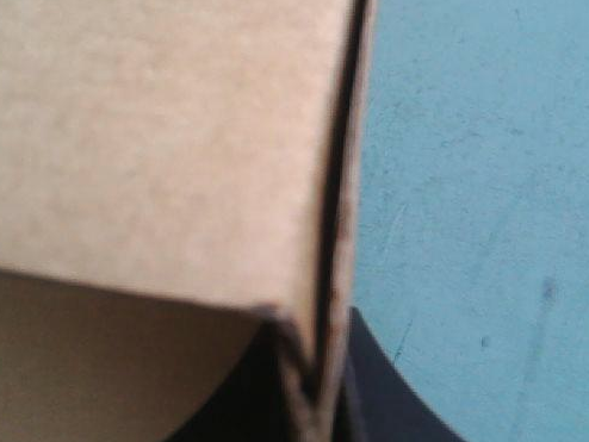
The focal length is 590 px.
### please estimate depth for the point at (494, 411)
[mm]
244 millimetres.

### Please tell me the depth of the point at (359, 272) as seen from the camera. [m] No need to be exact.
0.26 metres or so.

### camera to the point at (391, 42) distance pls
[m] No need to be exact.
The point at (391, 42) sits about 0.30 metres away.

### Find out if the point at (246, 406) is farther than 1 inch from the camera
Yep.

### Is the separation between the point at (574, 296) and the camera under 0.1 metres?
Nope.

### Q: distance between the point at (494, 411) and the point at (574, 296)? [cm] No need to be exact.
Looks like 6 centimetres.

